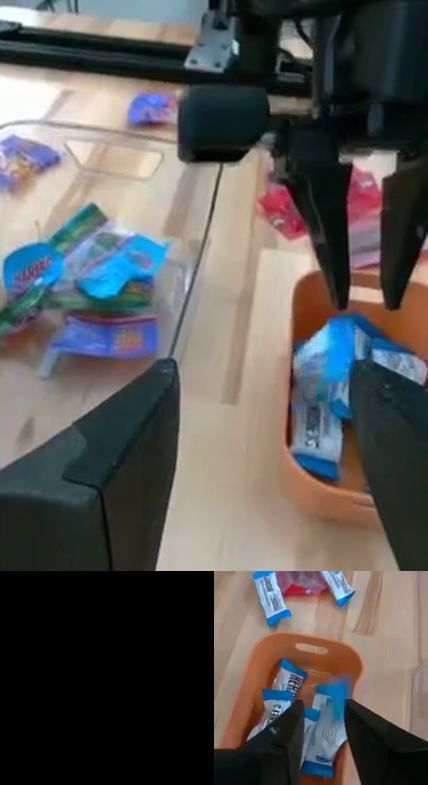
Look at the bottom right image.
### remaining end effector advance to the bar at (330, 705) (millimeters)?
approx. 79 mm

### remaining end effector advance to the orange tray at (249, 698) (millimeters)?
approx. 65 mm

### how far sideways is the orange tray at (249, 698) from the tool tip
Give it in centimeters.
7 cm left

